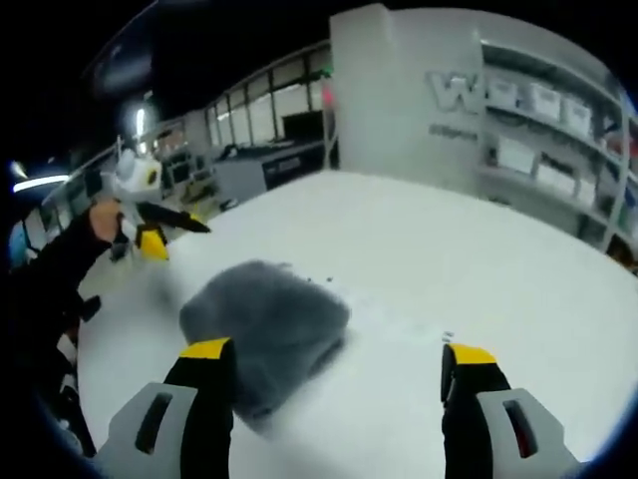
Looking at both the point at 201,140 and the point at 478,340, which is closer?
the point at 478,340

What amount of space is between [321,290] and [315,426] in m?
0.16

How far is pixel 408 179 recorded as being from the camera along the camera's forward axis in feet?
7.67

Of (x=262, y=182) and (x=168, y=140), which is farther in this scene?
(x=168, y=140)

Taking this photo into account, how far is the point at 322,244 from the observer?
0.43 metres

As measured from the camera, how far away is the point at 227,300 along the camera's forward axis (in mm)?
238

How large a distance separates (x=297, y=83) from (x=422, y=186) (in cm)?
363.1

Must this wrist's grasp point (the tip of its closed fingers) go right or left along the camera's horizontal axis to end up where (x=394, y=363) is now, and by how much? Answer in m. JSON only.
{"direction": "right", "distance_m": 0.060}

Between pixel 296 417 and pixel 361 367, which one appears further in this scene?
pixel 361 367

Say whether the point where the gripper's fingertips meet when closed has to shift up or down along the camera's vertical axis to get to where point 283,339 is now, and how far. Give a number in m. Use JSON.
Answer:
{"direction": "down", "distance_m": 0.035}

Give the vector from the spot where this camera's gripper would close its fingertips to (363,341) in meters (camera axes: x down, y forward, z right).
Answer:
(0.060, 0.118, 0.026)

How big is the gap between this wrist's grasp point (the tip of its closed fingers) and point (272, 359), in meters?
0.10

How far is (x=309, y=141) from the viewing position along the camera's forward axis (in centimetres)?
230.8

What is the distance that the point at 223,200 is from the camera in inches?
102.56

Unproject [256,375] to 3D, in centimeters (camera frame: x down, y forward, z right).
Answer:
(11.8, 16.3, -7.2)

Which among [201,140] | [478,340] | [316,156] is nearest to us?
[478,340]

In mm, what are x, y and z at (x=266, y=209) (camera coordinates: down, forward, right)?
(-126, 627, -208)

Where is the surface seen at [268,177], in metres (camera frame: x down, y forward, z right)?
(-0.743, 2.008, -0.665)

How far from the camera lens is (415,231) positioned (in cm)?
45.2

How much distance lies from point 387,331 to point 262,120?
4.82 meters

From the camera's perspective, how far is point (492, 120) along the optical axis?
1351 mm

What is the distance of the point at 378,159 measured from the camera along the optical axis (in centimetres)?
237.4

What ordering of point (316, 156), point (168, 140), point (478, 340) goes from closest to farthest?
point (478, 340) < point (316, 156) < point (168, 140)

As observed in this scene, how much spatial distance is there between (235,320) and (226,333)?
20 millimetres

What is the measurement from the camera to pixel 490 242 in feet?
1.28

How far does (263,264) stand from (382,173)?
248.2cm

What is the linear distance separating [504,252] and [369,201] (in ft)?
1.32
